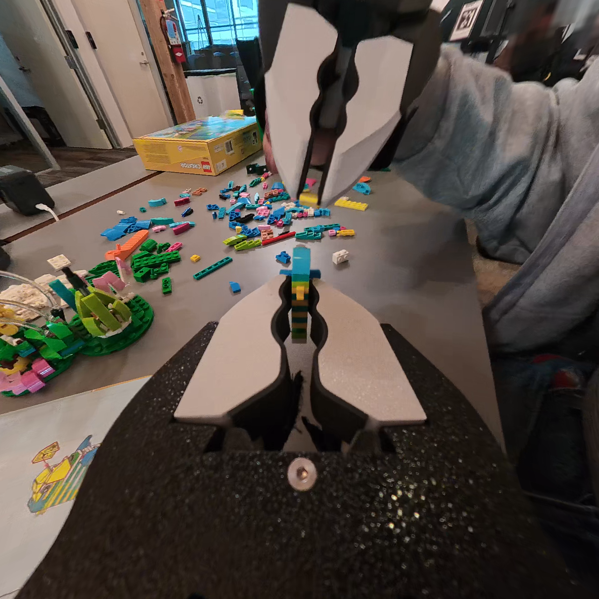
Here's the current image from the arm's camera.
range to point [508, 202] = 25 centimeters.
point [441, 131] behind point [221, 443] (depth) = 16 centimeters.
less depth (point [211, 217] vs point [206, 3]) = Point [211, 217].
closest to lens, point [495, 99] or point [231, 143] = Point [495, 99].
